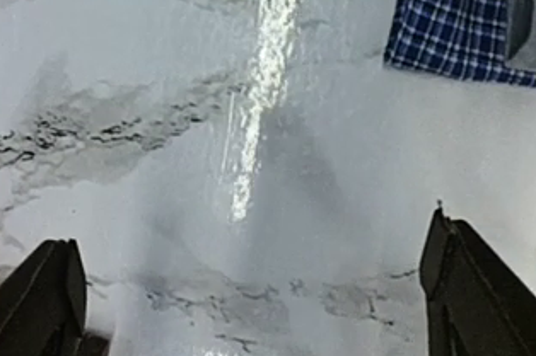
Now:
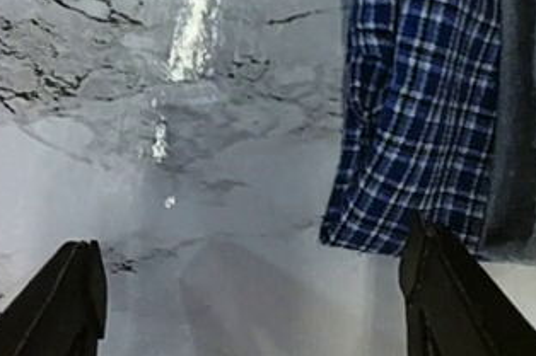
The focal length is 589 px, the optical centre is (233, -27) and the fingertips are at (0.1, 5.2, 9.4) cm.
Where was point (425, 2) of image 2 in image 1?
out of view
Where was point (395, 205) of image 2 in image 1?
[435, 21]
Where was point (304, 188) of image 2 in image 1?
[371, 26]
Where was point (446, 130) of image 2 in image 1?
out of view
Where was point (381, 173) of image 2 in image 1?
out of view
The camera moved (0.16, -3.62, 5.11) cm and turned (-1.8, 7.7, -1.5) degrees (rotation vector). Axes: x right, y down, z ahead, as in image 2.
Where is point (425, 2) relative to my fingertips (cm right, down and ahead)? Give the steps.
Same point in image 1: out of view, so can't triangulate
Depth: about 10.3 cm
Right of the camera = (x - centre x) * depth / focal length = (425 - 233) * 10.3 / 589 = 3.4 cm
Down from the camera = (y - centre y) * depth / focal length = (2 - (-27)) * 10.3 / 589 = 0.5 cm
From the fingertips = (right, down, depth) - fingertips = (3.4, 0.5, 10.3) - (0.1, 5.2, 9.4) = (3.3, -4.7, 0.9) cm
Is that point where the fingertips would close? no
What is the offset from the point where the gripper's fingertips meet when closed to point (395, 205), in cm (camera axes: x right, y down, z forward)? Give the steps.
Same point in image 1: (435, 21)
Lens distortion: significant, but it mostly cancels in the depth
Without the rotation = (435, 21) rotated by (1.8, -7.7, 1.5) degrees = (349, 5)
Disparity in y = 5 - 205 = -200 px
Pixels from centre = 5 - (-27) = 32 px
Depth = (focal length * move down - pixels from centre * move ahead) / disparity = (589 * (-3.62) - 32 * 5.11) / (-200) = (-2132.18 - 163.52) / (-200) = -2295.7 / (-200) = 11.5 cm
Right of the camera: about 3.4 cm
Down from the camera: about 4.9 cm
From the fingertips = (right, down, depth) - fingertips = (3.4, 4.9, 11.5) - (0.1, 5.2, 9.4) = (3.3, -0.3, 2.1) cm
Is that point where the fingertips would close? no
